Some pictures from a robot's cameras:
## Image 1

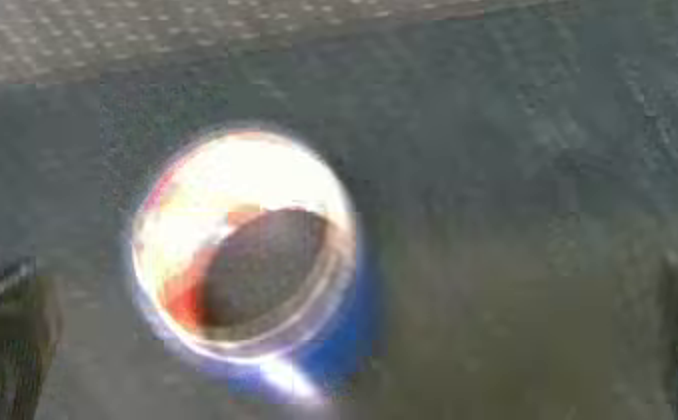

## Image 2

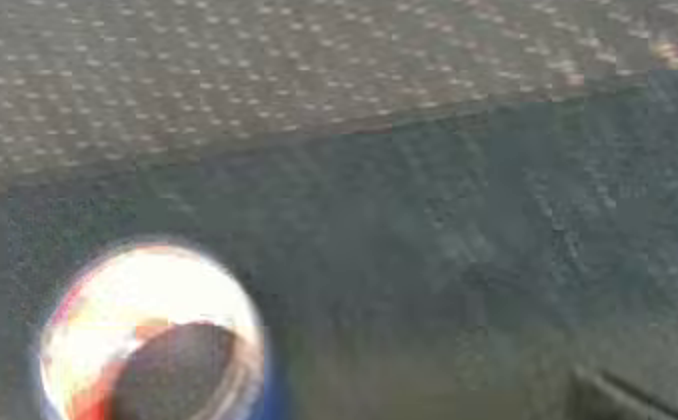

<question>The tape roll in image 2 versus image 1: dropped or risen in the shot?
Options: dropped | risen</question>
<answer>dropped</answer>
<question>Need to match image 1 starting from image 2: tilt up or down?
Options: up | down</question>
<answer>down</answer>
